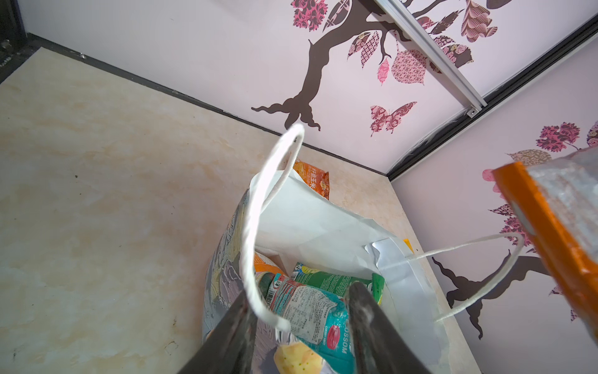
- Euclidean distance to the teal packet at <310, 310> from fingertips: 15.7 centimetres
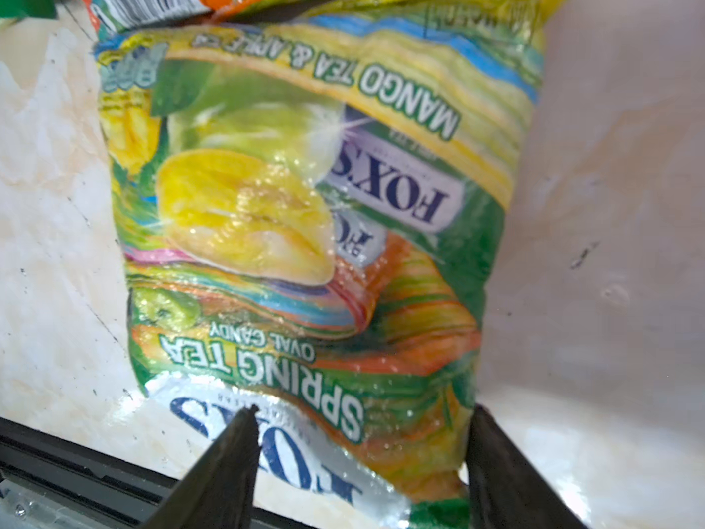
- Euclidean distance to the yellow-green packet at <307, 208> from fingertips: 6.0 centimetres
